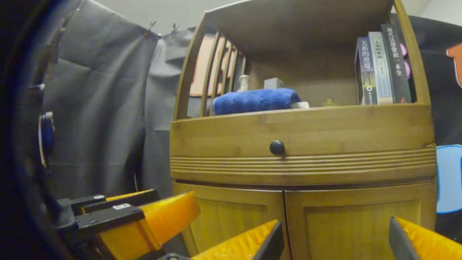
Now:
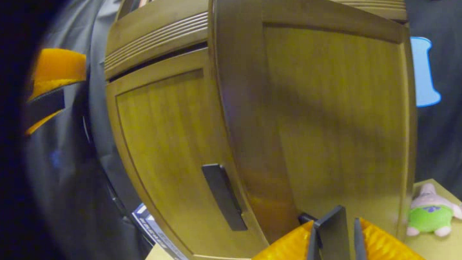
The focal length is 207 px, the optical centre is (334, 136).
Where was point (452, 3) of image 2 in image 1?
out of view
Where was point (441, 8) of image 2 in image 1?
out of view
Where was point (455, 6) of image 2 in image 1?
out of view
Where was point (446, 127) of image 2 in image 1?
out of view
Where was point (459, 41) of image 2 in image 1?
out of view
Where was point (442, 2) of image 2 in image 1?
out of view
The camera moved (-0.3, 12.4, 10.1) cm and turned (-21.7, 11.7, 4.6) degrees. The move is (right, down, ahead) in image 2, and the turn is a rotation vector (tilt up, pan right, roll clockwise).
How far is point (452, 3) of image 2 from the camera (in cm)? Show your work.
Match in image 1: out of view, so can't triangulate
Estimated depth ≈ 60.9 cm
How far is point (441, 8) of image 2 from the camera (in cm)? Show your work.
Match in image 1: out of view, so can't triangulate
Estimated depth ≈ 61.4 cm
